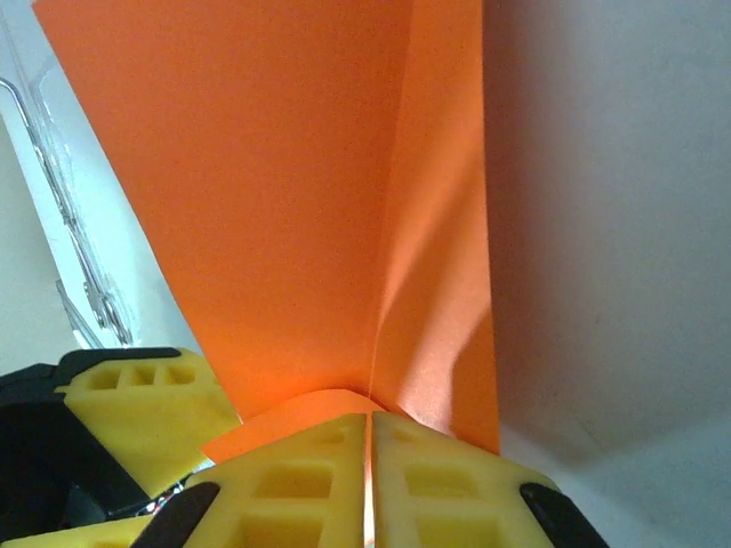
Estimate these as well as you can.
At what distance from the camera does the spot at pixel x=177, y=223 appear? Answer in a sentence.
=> I'd estimate 11.4 cm.
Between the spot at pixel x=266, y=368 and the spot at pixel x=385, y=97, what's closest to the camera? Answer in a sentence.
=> I'd say the spot at pixel x=385, y=97.
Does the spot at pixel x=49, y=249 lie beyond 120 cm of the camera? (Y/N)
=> N
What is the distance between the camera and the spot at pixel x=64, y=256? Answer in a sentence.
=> I'd estimate 46.3 cm.
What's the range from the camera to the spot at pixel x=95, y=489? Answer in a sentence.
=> I'd estimate 16.2 cm.
